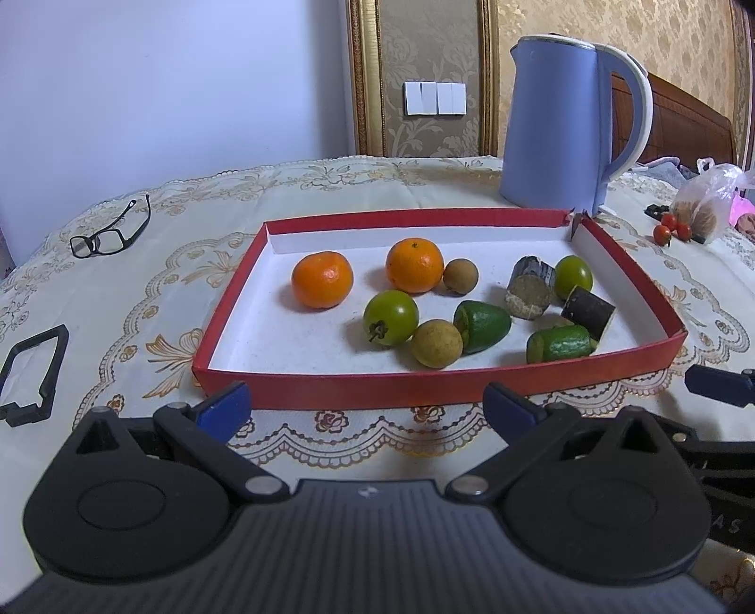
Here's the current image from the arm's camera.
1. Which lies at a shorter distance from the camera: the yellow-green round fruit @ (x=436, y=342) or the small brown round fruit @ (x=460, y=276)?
I'd say the yellow-green round fruit.
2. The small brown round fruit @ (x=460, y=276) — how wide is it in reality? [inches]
It's about 1.0 in across.
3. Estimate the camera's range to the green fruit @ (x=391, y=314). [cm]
Looks like 20.2 cm.
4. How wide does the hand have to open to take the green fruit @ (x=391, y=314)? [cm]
My estimate is 3.3 cm.
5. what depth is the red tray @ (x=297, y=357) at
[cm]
Roughly 21.7 cm from the viewpoint.
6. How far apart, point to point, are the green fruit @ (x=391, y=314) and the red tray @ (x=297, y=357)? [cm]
Roughly 6.6 cm.
